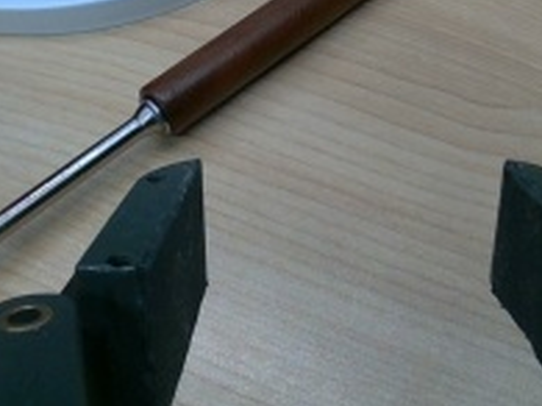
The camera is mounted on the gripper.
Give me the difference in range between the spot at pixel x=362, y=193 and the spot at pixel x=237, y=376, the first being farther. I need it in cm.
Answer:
2.4cm.
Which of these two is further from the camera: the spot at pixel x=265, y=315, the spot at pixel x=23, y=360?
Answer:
The spot at pixel x=265, y=315.
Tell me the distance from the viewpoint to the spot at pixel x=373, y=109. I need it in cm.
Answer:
19.0cm.
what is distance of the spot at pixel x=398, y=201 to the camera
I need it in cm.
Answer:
17.3cm.
